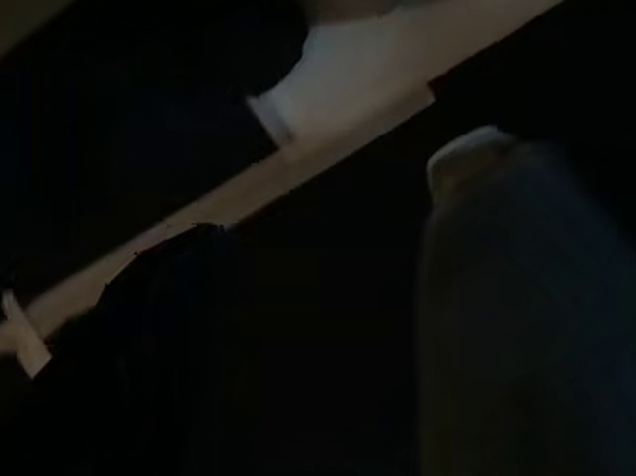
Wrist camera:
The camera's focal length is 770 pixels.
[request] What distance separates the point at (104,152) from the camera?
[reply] 585 millimeters
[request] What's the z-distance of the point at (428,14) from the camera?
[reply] 506 millimeters
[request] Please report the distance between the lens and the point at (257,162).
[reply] 560 millimeters
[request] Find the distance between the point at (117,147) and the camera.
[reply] 582 millimeters
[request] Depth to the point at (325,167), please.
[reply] 549 millimeters
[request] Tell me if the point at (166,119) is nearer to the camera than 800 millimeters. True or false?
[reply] true
